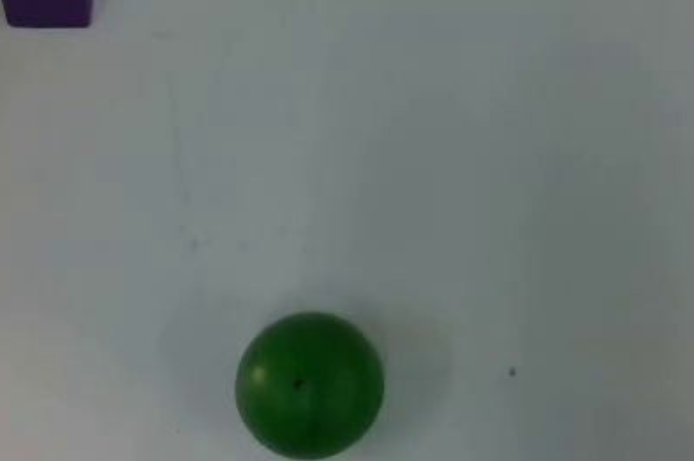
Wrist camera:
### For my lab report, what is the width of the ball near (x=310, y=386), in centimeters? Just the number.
5

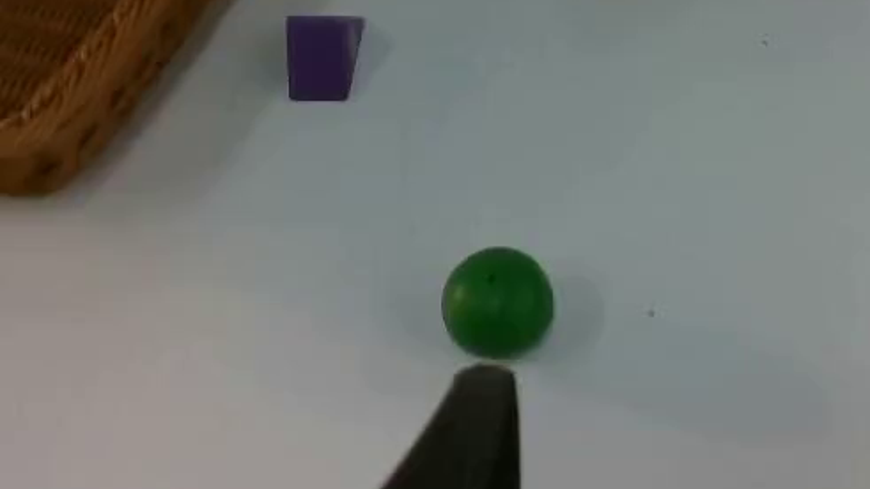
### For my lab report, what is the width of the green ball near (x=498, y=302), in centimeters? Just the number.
4

